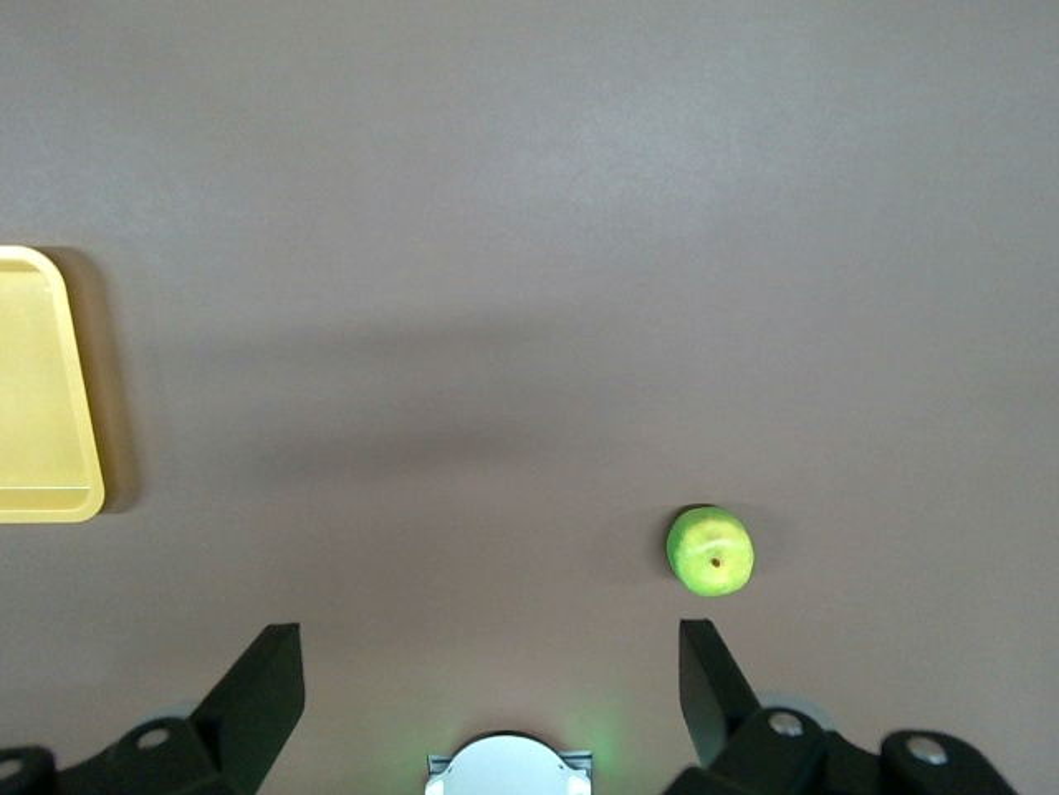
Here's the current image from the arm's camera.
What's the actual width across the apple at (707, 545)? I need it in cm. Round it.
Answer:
Around 8 centimeters across.
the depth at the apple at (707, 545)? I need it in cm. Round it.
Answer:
58 centimeters from the camera.
